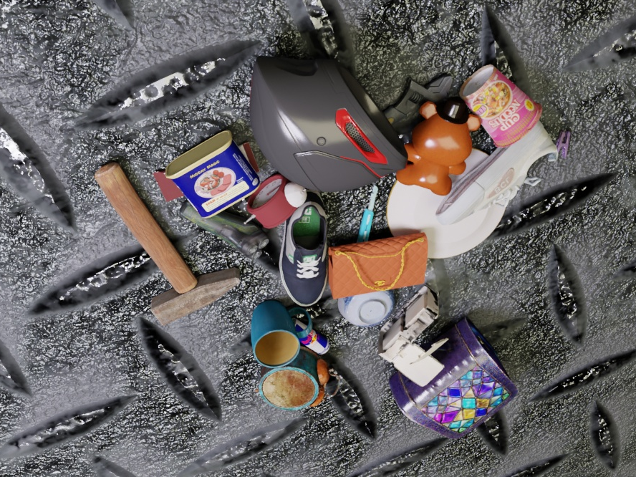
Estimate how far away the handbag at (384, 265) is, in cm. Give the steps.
Edges: (328, 274), (428, 257)
True size parallel to the image plane ≈ 18.0 cm
Size in pixels = √((428 − 328)² + (274 − 257)²) = 101 px
Focal length ≈ 660 px
Distance from the camera = focal length × true size ÷ size in pixels = 660 × 18.0 ÷ 101 = 117.6 cm
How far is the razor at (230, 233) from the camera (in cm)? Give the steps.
Edges: (186, 202), (263, 249)
True size parallel to the image plane ≈ 14.9 cm
Size in pixels = √((263 − 186)² + (249 − 202)²) = 90 px
Distance from the camera = focal length × true size ÷ size in pixels = 660 × 14.9 ÷ 90 = 109.3 cm
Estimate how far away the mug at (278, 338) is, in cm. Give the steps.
Edges: (273, 299), (273, 368)
True size parallel to the image plane ≈ 12.4 cm
Size in pixels = 368 − 299 = 69 px
Distance from the camera = focal length × true size ÷ size in pixels = 660 × 12.4 ÷ 69 = 118.6 cm
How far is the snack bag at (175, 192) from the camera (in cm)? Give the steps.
Edges: (159, 188), (255, 155)
True size parallel to the image plane ≈ 16.2 cm
Size in pixels = √((255 − 159)² + (188 − 155)²) = 102 px
Distance from the camera = focal length × true size ÷ size in pixels = 660 × 16.2 ÷ 102 = 104.8 cm
